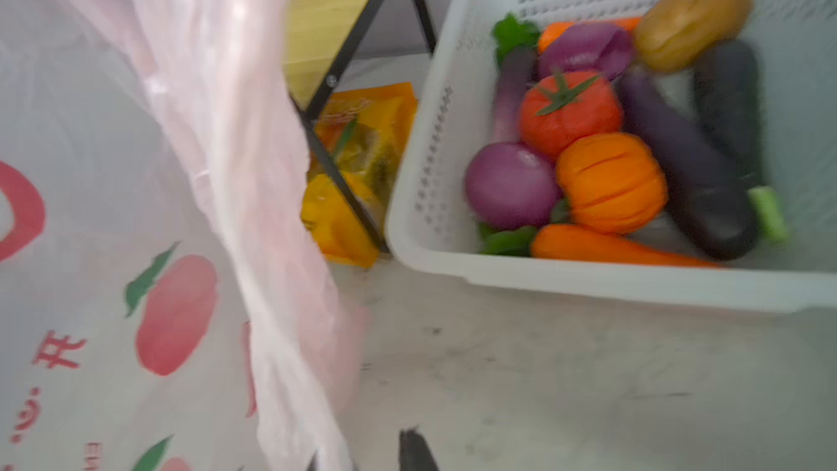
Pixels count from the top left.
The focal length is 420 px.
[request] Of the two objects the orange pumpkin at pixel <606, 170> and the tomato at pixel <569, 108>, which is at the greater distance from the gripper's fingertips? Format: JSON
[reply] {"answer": "tomato"}
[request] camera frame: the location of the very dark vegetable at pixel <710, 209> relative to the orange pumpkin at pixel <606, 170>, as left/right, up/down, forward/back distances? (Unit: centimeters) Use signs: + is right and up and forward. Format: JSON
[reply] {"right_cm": 5.4, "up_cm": -2.4, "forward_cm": -1.9}
